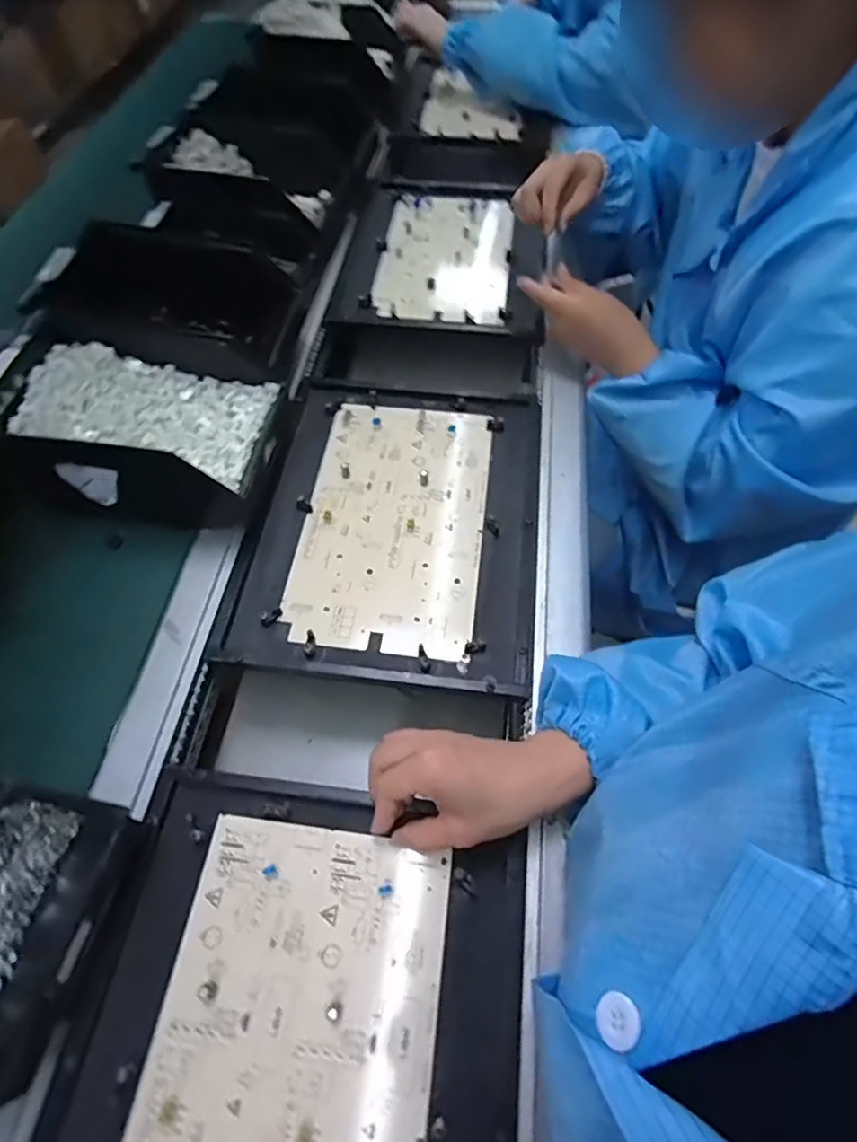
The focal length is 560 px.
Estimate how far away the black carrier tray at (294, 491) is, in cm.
55.6
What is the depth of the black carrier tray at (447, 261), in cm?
77.6
